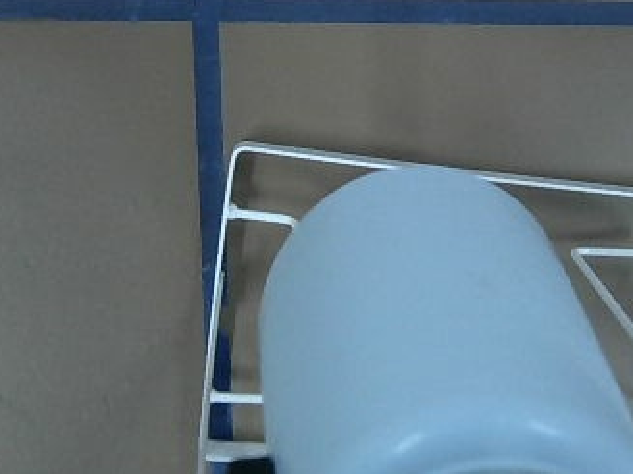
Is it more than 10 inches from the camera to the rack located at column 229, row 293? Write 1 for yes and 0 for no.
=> 1
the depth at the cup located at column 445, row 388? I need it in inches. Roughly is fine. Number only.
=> 5
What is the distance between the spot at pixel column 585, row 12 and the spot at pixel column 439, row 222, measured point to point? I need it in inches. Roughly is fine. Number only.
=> 9
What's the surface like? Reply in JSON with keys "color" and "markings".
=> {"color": "brown", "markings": "blue tape lines"}
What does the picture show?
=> A smooth, rounded, pale blue-grey object, possibly a cup, is seen close up over a white wire rack on a brown surface marked with blue tape.
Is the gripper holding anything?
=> It can't be told for sure, as no gripper fingers are clearly visible, but a pale, rounded object is right in front of the camera.
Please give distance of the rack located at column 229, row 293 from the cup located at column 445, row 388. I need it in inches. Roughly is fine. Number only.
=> 10
